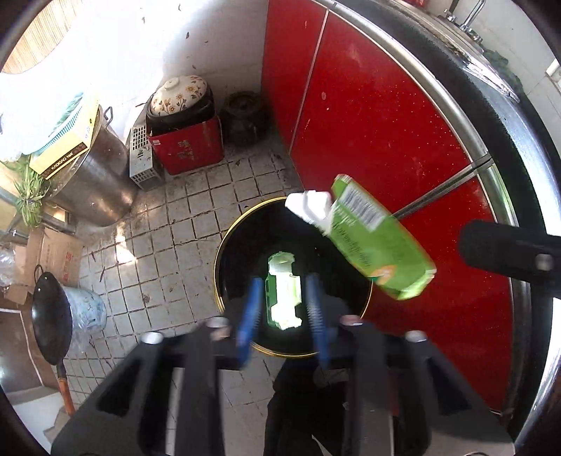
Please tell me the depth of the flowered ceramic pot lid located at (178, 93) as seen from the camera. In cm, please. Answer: 57.0
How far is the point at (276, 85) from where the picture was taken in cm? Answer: 66.6
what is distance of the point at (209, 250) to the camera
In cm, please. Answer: 79.4
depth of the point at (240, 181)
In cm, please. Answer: 88.6
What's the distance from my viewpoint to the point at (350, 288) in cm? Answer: 37.7
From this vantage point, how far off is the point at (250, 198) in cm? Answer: 86.9
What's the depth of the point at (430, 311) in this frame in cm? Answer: 29.1
